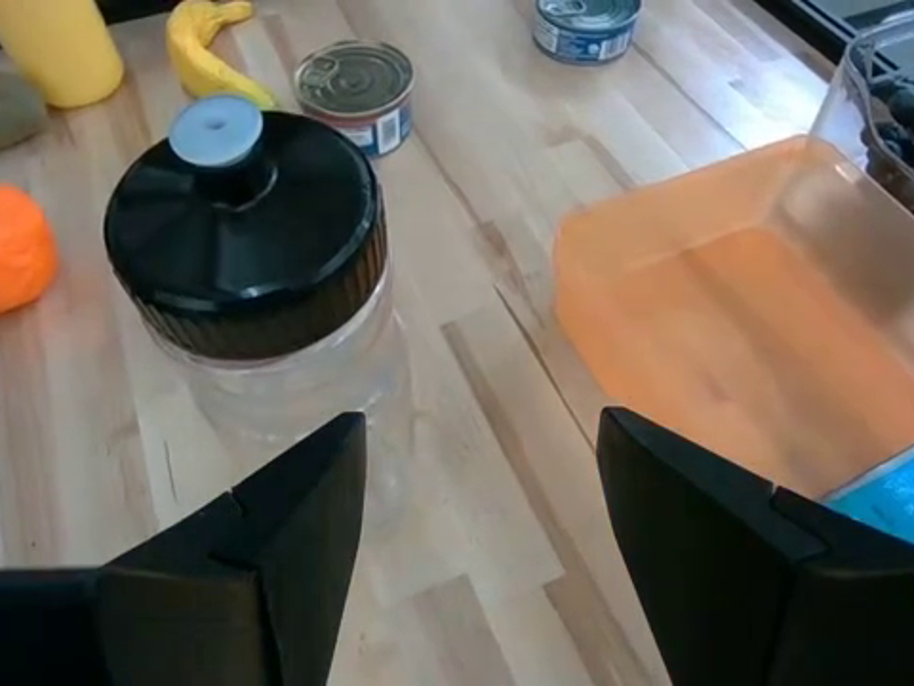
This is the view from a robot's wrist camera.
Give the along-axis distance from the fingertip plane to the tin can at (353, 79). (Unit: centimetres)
37.4 cm more.
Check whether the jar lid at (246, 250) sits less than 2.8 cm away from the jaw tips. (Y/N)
N
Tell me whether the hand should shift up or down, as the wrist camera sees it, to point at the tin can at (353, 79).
Up, toward the tin can at (353, 79).
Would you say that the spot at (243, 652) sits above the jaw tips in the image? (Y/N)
N.
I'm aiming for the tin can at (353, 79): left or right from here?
Left, I think.
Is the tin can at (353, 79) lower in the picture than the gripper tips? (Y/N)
N.
